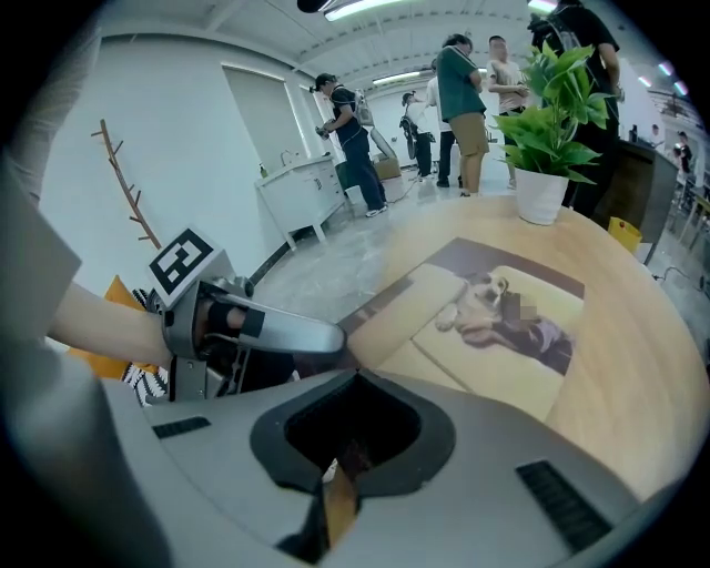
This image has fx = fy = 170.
depth to the spot at (303, 293) (m) = 1.11
real distance the spot at (338, 198) to the spot at (375, 189) (m) = 0.58
the spot at (338, 198) camera distance (m) = 2.06
